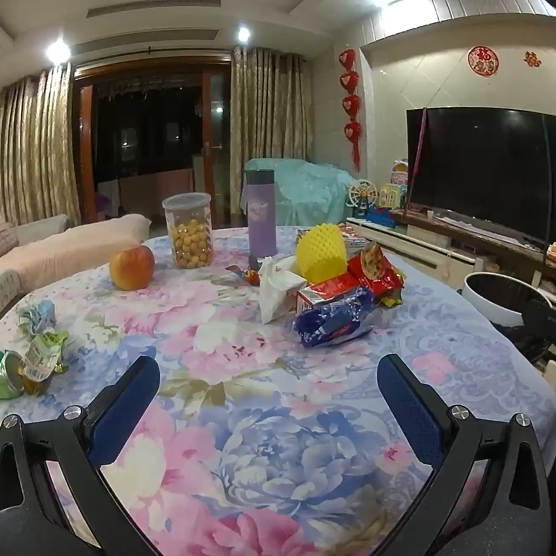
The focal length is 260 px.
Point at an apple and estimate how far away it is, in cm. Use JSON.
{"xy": [133, 265], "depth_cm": 42.1}
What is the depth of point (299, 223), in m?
1.975
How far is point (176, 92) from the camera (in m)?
2.669
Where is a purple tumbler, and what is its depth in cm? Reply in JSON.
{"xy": [258, 180], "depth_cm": 52.3}
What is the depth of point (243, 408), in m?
0.211
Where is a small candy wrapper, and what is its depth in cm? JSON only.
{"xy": [339, 321], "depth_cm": 27.2}
